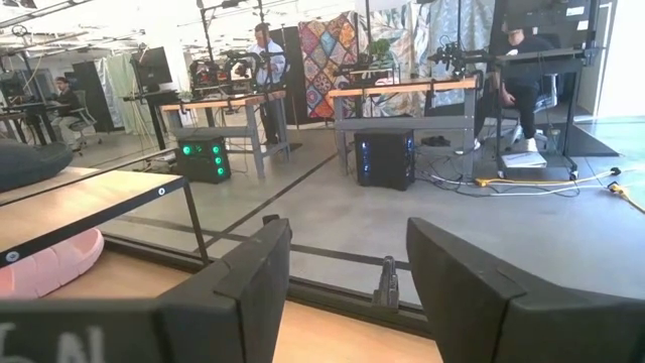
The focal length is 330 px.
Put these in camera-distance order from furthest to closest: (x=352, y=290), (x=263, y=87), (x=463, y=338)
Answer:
(x=263, y=87)
(x=352, y=290)
(x=463, y=338)

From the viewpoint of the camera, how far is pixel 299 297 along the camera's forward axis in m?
0.374

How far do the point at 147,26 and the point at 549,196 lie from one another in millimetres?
4212

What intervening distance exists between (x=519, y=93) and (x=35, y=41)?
17.000 feet

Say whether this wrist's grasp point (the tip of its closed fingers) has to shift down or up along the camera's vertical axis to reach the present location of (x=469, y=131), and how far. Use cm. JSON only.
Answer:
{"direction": "up", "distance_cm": 42.4}

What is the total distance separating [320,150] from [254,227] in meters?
1.966

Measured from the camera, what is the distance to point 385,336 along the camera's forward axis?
31.0cm

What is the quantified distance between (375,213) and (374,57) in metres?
1.578

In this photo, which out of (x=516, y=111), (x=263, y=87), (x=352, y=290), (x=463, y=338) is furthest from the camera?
(x=263, y=87)

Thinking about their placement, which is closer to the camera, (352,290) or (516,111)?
(352,290)

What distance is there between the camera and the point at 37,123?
153.86 inches

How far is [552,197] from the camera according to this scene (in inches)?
91.79

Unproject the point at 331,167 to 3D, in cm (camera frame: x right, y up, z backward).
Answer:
(10.8, 12.7, -356.4)

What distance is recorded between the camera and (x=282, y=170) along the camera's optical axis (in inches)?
144.03

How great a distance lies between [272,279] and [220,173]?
356.1cm

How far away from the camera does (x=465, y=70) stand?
112.96 inches

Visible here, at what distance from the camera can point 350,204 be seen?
8.738ft

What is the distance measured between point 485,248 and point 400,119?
1.396m

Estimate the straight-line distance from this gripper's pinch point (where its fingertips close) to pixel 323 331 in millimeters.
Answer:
253

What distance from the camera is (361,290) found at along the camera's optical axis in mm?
365

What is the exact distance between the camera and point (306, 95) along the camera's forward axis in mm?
3884

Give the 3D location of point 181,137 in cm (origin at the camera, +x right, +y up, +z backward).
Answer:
(-147.9, 44.5, -347.6)

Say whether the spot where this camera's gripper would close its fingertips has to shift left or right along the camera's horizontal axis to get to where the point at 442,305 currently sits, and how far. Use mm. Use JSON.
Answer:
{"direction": "right", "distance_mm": 21}

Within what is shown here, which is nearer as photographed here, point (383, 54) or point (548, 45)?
point (548, 45)

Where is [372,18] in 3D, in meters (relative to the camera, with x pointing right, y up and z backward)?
(0.516, 1.619, -3.289)

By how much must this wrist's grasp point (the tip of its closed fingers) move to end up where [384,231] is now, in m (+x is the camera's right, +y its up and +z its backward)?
(0.415, -0.329, -2.096)

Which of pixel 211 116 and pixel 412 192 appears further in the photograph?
pixel 211 116
